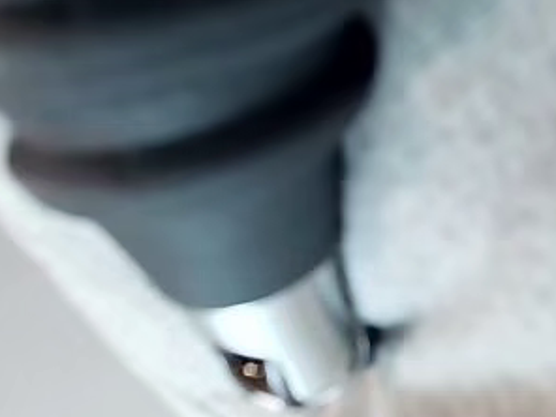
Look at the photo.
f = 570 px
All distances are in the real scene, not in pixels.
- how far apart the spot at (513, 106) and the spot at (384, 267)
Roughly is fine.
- approximately 0.03 m
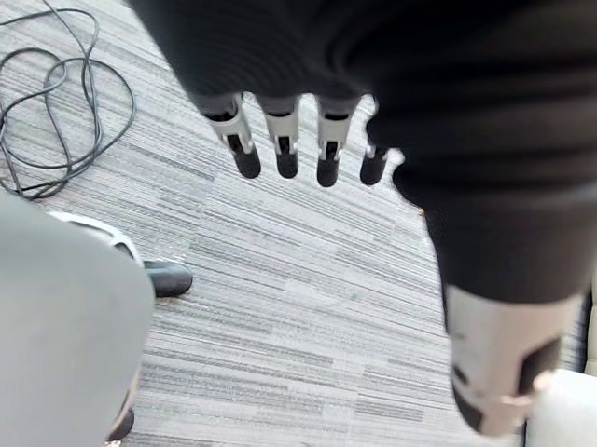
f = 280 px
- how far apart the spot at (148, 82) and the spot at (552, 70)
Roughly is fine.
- approximately 0.71 m
